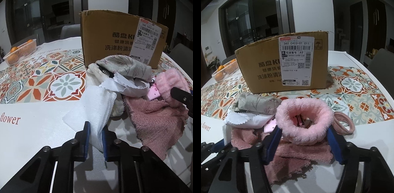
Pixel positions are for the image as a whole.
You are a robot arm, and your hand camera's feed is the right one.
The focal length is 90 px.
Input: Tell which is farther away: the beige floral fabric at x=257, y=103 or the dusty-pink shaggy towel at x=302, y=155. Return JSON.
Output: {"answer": "beige floral fabric"}
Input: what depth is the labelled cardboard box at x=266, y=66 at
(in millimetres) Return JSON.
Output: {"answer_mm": 206}
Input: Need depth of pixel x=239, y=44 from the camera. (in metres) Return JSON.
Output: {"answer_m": 1.373}
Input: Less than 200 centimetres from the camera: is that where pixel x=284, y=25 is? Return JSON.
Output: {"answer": true}
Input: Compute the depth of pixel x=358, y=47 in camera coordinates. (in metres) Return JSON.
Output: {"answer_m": 2.046}
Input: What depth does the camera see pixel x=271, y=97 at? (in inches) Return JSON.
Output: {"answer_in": 9.8}
